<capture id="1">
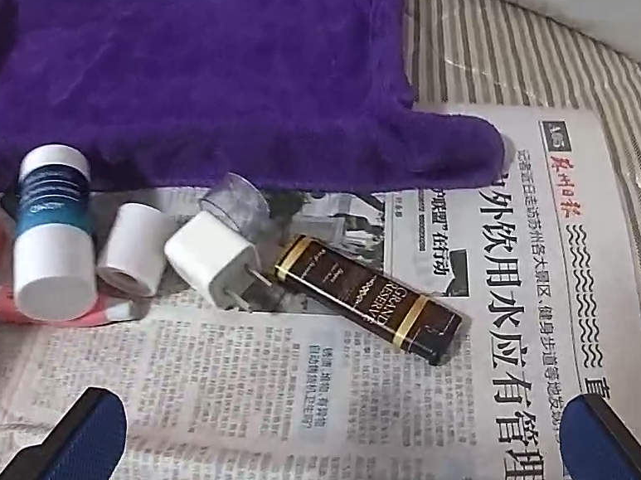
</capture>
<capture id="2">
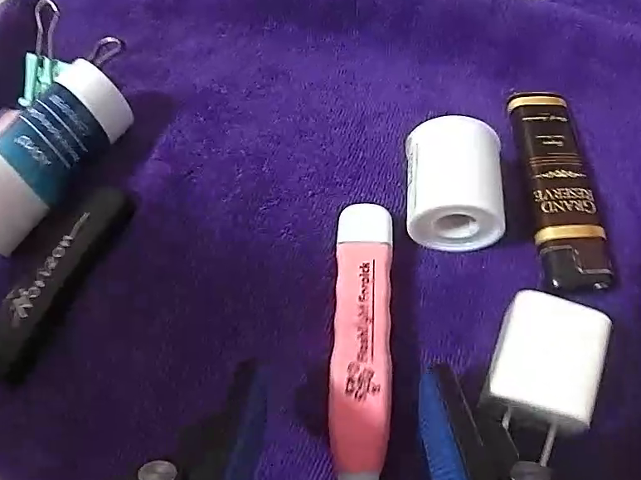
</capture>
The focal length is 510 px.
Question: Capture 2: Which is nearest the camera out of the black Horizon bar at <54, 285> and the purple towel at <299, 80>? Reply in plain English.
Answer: Out of the black Horizon bar at <54, 285> and the purple towel at <299, 80>, closest to the camera is the black Horizon bar.

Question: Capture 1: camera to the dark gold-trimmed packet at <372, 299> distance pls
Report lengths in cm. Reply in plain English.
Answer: Along the camera's viewing axis, the dark gold-trimmed packet at <372, 299> is 20.2 cm out.

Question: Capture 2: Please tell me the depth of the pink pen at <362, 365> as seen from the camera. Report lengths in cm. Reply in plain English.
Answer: In camera coordinates, the pink pen at <362, 365> has a depth of 13.1 cm.

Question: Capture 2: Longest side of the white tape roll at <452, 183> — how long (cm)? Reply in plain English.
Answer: The longest visible dimension of the white tape roll at <452, 183> is 4.1 cm.

